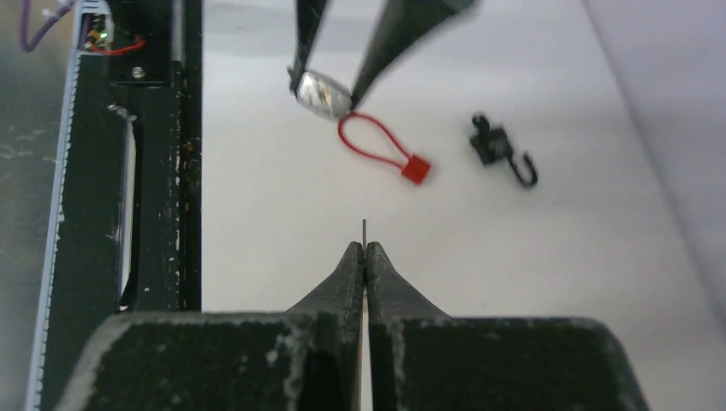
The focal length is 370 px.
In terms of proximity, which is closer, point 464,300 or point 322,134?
point 464,300

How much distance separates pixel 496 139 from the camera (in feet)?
1.743

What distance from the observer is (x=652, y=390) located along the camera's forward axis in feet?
1.567

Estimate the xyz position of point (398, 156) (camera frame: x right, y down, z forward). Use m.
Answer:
(0.045, -0.069, 0.517)

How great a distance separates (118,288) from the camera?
385mm

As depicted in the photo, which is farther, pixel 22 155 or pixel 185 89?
pixel 185 89

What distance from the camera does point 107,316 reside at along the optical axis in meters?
0.373

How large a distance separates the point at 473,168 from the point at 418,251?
15.8 centimetres

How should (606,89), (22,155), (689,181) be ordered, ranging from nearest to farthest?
(22,155) → (689,181) → (606,89)

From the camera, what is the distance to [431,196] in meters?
0.506

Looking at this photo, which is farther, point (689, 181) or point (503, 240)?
point (689, 181)

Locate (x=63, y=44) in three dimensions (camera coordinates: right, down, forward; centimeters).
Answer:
(-38.8, -20.7, 46.7)

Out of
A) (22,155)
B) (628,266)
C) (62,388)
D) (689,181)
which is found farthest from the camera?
(689,181)

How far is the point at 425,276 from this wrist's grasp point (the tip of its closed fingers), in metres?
0.331

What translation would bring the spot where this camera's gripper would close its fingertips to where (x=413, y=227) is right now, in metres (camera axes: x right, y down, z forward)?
(0.063, 0.010, 0.335)

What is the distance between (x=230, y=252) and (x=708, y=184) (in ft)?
2.254

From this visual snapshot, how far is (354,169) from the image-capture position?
49.6 cm

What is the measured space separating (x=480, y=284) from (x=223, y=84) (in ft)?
1.426

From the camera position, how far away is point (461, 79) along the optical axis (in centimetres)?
59.2

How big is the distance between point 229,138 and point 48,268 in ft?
0.776

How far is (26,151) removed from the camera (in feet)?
1.351

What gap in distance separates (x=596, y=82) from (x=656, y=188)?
0.696ft

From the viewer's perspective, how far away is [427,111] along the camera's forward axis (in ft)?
1.821

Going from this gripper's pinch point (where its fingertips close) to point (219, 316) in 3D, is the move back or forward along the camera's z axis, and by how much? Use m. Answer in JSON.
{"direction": "back", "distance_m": 0.112}

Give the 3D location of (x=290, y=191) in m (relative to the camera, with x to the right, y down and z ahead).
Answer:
(-0.095, -0.018, 0.466)

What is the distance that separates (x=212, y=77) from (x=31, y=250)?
28.7 cm

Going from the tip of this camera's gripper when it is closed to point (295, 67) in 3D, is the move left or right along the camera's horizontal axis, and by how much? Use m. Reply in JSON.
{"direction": "left", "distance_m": 0.042}
